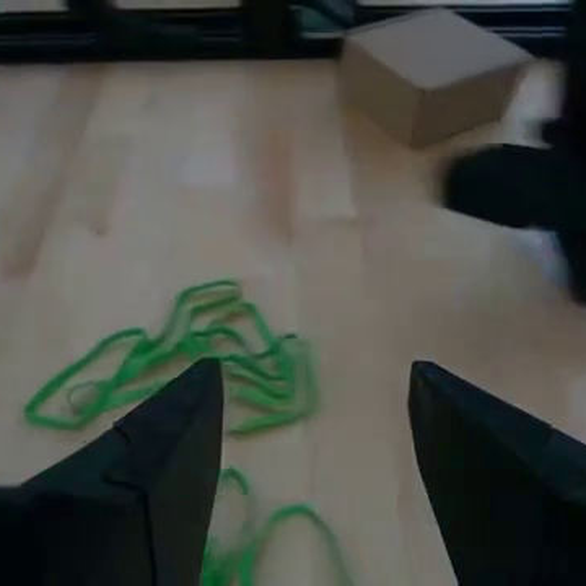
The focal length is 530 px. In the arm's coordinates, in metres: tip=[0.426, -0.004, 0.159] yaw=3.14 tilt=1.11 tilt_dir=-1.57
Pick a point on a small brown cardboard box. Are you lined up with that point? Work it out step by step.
Small brown cardboard box: pixel (430, 72)
Where the gripper would land if it went straight down: below the picture
Error right in the picture ≈ 0.115 m
Error up in the picture ≈ 0.329 m
Picture right, in the arm's axes = (cos(yaw), sin(yaw)) = (cos(3.14), sin(3.14)) = (-1.000, 0.002)
Picture up, in the arm's axes = (-sin(yaw), cos(yaw)) = (-0.002, -1.000)
Move = error right × picture right + error up × picture up = 0.115 × (-1.000, 0.002) + 0.329 × (-0.002, -1.000) = (-0.116, -0.329) m
Goal = tip + move = (0.426, -0.004) + (-0.116, -0.329) = (0.310, -0.333) m
Distance to move = √((-0.116)² + (-0.329)²) = 0.349 m
Lined up (within 0.02 m)? 0.349 ≥ 0.02, so no
